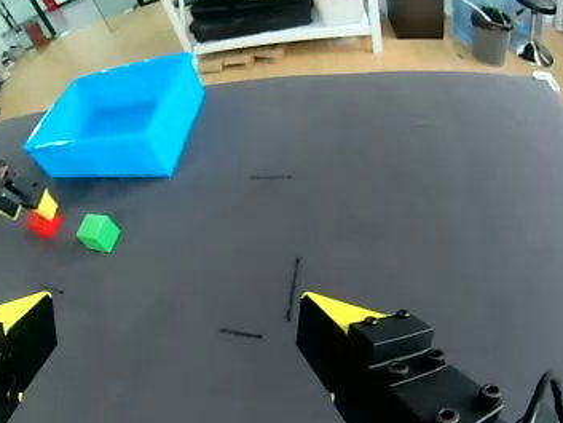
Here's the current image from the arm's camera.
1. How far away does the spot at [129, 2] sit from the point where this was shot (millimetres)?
2885
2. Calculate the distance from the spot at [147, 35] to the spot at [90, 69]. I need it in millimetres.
558
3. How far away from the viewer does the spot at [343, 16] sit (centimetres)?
156.6
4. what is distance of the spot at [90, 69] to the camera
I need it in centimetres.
222.7
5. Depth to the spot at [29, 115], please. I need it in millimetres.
573
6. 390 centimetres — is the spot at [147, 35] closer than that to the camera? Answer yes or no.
Yes
